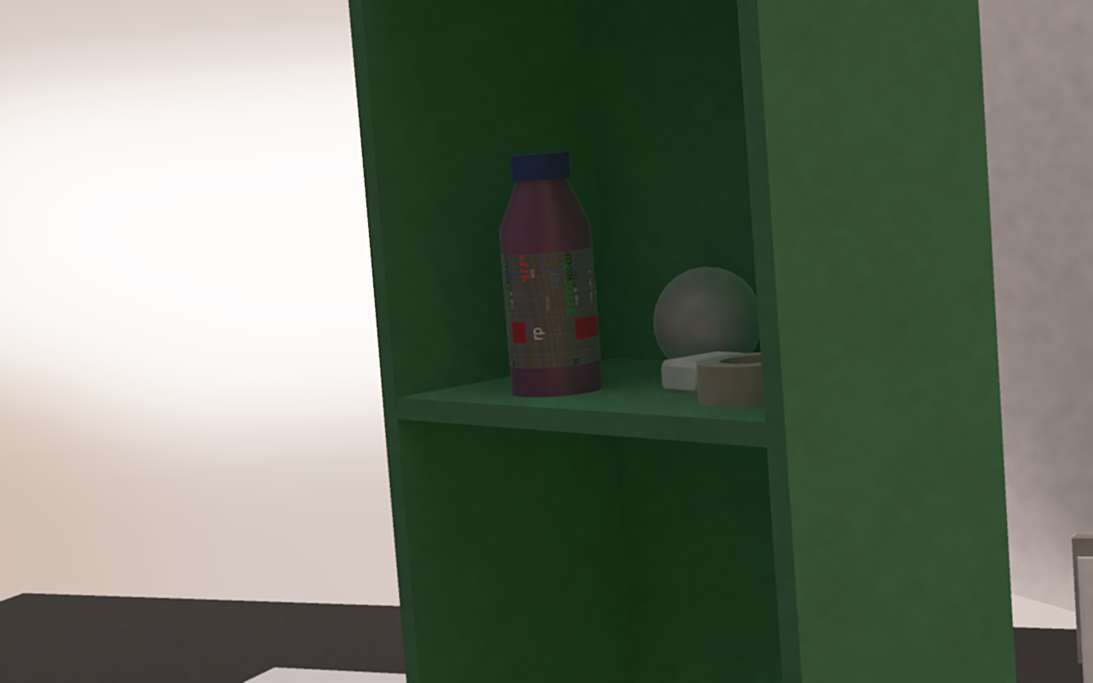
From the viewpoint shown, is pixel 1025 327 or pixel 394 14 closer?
pixel 394 14

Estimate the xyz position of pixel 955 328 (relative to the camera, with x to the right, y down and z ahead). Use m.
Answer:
(0.195, -0.006, 1.016)

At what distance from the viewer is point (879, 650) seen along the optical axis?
0.98 metres

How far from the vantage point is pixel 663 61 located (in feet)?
3.86

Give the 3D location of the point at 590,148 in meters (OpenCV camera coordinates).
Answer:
(0.025, -0.111, 1.222)

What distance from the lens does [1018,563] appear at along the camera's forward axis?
6.11 metres

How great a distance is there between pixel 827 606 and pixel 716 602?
9.73 inches

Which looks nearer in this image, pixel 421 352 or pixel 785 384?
pixel 785 384

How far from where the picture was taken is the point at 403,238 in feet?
3.70

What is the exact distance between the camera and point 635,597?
124.6 cm

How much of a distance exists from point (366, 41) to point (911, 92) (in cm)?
29.2

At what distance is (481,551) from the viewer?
1.17 m

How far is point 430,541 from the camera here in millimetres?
1147

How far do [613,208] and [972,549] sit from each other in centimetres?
30.8

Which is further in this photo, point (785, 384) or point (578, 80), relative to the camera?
point (578, 80)

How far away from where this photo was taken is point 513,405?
1.06 meters

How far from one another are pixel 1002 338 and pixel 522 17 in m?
5.05
